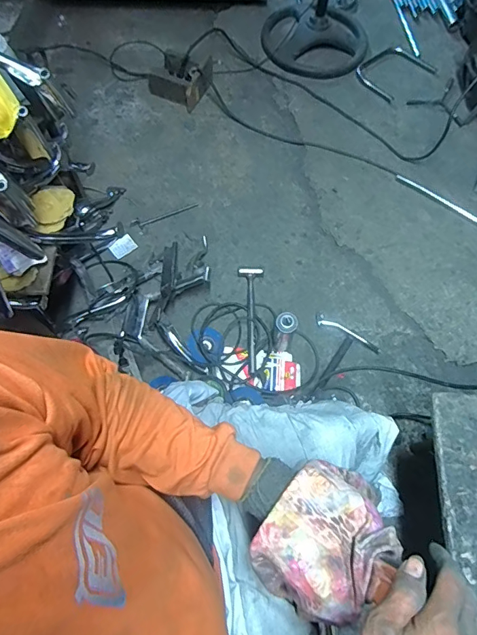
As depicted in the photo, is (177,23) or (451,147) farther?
(177,23)

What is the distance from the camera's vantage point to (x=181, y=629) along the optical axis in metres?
0.352

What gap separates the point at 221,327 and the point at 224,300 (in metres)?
0.097

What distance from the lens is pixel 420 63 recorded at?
1641mm

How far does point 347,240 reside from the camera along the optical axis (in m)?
1.335

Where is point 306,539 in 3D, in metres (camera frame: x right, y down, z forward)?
(0.062, 0.204, 0.395)

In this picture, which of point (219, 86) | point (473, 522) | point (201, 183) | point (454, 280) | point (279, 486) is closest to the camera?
point (279, 486)

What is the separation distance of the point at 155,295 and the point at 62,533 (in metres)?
0.958

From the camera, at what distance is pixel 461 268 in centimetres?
127.3

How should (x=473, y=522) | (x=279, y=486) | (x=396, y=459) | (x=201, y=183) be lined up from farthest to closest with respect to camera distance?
1. (x=201, y=183)
2. (x=396, y=459)
3. (x=473, y=522)
4. (x=279, y=486)

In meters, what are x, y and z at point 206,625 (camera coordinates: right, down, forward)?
(-0.029, 0.279, 0.389)

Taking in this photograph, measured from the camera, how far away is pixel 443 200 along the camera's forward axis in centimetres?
138.6

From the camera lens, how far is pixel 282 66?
165.5 cm

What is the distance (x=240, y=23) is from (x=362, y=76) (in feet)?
1.791

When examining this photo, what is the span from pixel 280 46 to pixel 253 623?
1.827 metres

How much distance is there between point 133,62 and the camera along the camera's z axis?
5.544 ft

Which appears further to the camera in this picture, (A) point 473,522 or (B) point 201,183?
(B) point 201,183

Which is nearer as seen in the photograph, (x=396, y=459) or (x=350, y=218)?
(x=396, y=459)

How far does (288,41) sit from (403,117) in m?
0.543

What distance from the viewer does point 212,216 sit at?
4.495 ft

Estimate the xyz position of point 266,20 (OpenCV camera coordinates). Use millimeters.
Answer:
(113, -1195, 1722)

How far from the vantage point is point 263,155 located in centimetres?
148.5

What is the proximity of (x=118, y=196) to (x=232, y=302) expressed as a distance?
520mm
